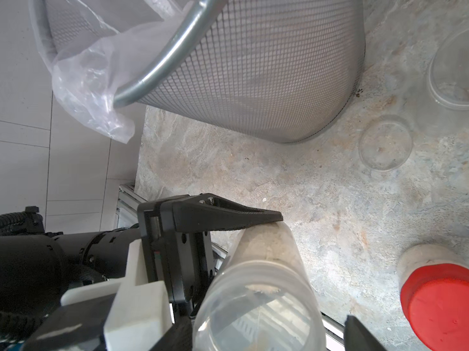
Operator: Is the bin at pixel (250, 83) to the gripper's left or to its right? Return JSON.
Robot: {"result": "left"}
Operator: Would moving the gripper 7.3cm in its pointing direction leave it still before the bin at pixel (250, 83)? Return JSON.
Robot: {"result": true}
